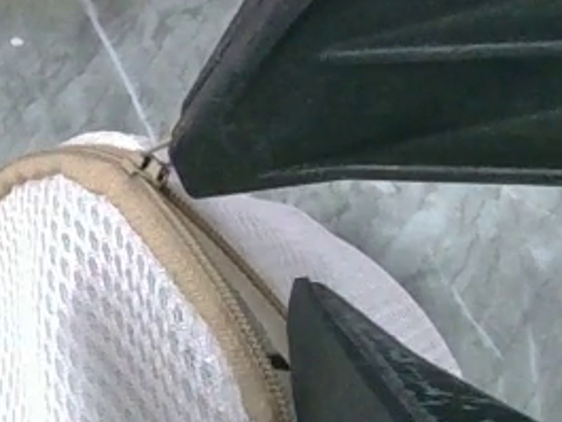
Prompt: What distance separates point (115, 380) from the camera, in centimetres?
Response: 15.7 centimeters

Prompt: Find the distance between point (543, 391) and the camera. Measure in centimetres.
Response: 35.0 centimeters

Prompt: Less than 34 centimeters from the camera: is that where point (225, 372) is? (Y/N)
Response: Y

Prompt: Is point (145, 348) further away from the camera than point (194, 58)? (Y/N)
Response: N

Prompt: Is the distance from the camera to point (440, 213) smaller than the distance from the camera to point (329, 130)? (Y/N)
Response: N

